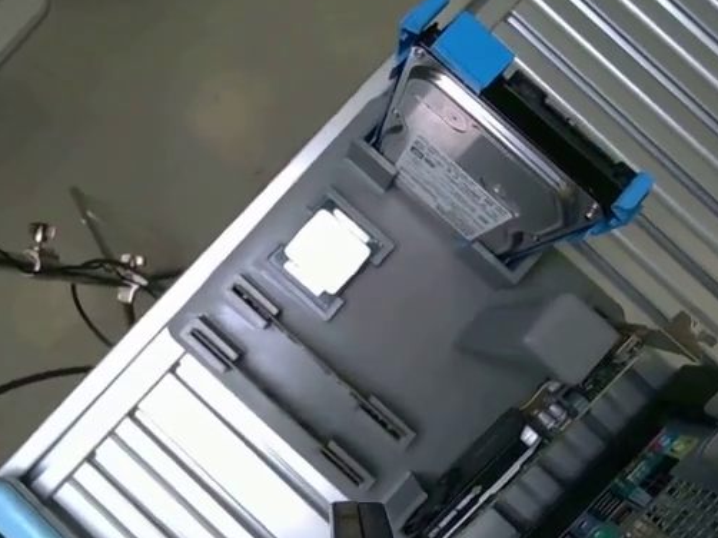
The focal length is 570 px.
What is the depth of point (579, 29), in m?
0.373
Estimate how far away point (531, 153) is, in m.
0.215
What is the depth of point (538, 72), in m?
0.372
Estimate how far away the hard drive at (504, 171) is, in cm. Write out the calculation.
Actual span ≈ 10.2 cm
Opposite edges: (396, 90), (581, 230)
Apparent span = √((581 - 396)² + (230 - 90)²) = 232 px
Distance = focal length · actual span / apparent span = 570 · 10.2 / 232 = 25.1 cm
